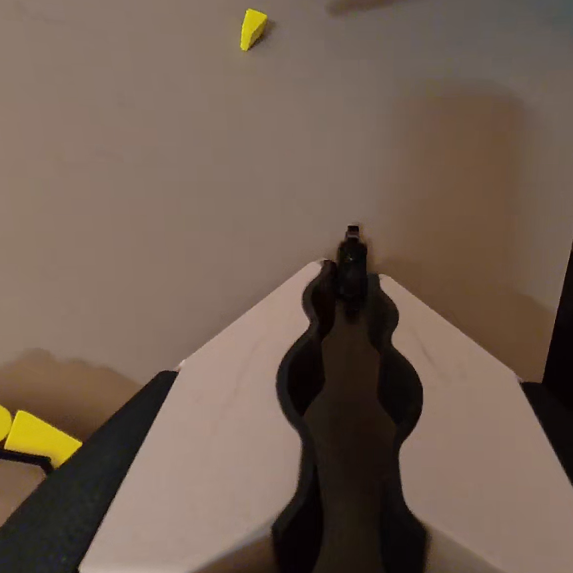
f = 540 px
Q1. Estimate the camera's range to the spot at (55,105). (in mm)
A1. 149 millimeters from the camera.

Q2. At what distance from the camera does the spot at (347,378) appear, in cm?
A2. 14.7 centimeters.

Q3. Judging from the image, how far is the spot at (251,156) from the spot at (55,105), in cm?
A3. Somewhere around 5.0 centimeters.

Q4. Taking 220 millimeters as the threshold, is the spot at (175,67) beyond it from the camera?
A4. No

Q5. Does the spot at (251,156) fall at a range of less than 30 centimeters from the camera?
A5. Yes

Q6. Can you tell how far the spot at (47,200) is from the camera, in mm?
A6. 141 millimeters or so.

